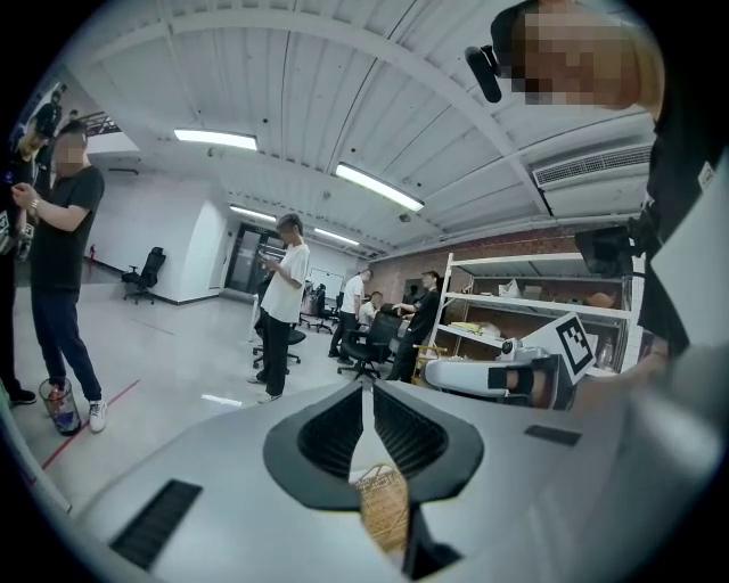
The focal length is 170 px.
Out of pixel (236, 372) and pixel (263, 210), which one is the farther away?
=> pixel (263, 210)
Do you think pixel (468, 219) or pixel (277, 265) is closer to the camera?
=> pixel (277, 265)
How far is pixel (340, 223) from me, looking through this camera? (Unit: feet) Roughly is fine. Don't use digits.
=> fourteen feet
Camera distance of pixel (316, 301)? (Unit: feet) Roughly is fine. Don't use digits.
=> thirteen feet
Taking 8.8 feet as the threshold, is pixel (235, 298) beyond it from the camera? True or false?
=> true
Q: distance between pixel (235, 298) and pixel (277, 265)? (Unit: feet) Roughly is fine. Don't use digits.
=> sixteen feet
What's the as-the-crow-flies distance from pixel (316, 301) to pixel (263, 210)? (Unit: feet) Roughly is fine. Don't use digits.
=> nine feet
